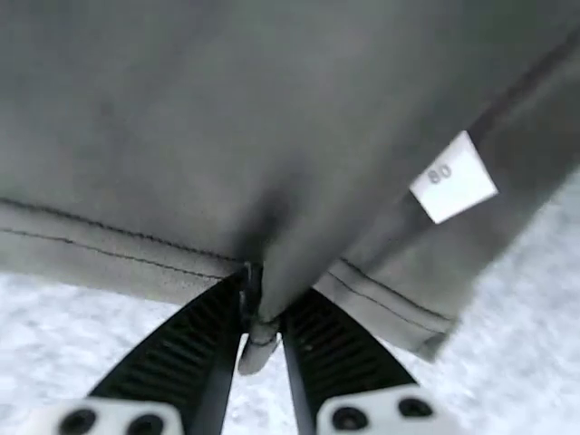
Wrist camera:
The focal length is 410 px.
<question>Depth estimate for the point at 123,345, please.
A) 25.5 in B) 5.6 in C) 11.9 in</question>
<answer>B)</answer>
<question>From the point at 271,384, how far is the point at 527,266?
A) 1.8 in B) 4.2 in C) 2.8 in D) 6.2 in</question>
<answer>B)</answer>
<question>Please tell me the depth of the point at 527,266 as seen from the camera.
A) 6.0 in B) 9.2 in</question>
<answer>A)</answer>
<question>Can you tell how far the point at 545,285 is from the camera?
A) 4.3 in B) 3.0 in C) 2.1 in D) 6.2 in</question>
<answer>D)</answer>
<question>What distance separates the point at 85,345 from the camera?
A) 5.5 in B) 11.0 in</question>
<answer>A)</answer>
